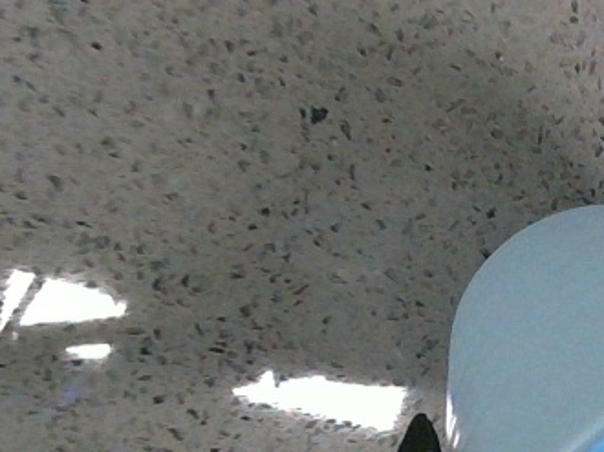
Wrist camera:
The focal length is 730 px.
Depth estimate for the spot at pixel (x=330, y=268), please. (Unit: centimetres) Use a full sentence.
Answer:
The spot at pixel (x=330, y=268) sits 16.4 centimetres from the camera.
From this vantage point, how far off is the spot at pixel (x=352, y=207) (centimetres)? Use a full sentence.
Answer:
The spot at pixel (x=352, y=207) sits 16.4 centimetres from the camera.
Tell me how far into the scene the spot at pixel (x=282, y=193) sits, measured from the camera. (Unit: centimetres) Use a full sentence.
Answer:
From the lens, the spot at pixel (x=282, y=193) is about 16.1 centimetres away.
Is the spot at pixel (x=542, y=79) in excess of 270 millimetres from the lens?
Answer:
No.
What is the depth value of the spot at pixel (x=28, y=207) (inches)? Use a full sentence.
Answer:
The depth of the spot at pixel (x=28, y=207) is 6.0 inches.
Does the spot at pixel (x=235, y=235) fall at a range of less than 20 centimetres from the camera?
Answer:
Yes.
